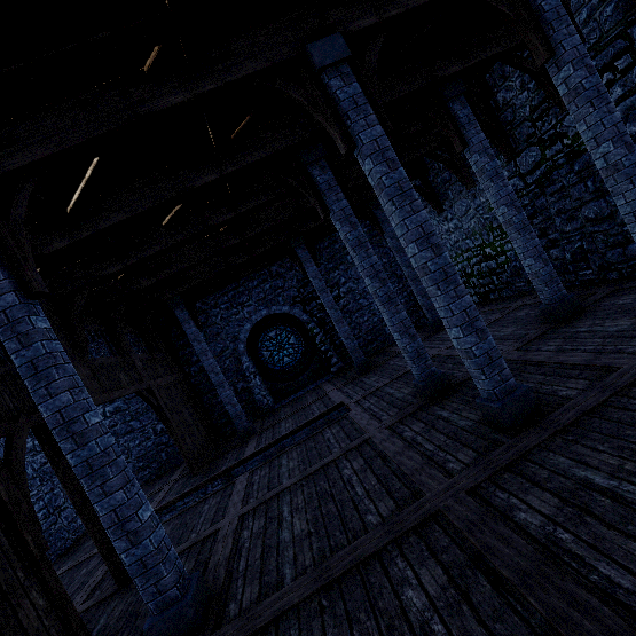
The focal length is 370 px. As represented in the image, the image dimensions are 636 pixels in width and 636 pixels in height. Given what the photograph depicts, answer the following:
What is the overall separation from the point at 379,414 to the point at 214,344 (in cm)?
944

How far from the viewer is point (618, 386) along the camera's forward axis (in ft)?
13.6

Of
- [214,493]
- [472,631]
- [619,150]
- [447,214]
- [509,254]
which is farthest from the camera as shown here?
[447,214]

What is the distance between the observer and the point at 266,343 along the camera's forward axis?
16.7m

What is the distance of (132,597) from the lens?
5.66 m

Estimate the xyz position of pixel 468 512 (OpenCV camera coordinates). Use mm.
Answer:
(1468, 1896, 3492)

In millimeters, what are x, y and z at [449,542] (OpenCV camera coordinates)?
(1218, 2064, 3301)

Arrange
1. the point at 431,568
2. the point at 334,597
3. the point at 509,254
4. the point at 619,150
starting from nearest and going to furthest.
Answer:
1. the point at 431,568
2. the point at 334,597
3. the point at 619,150
4. the point at 509,254

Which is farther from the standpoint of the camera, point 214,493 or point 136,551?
point 214,493

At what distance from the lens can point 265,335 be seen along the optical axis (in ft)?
54.8

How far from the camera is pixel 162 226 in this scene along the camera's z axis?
8.38 meters

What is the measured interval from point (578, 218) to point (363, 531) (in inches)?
341

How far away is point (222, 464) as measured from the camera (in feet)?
35.8

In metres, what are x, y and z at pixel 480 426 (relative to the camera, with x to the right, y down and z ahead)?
(2.28, 1.52, 5.02)

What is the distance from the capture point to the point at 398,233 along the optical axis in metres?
4.86

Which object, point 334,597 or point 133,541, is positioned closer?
point 334,597

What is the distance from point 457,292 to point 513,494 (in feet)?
7.69

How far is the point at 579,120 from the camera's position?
527cm

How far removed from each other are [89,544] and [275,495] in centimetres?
704

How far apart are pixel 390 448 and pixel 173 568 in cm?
331

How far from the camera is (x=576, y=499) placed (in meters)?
3.00

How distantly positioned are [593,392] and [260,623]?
4475mm

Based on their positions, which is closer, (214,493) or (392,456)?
(392,456)
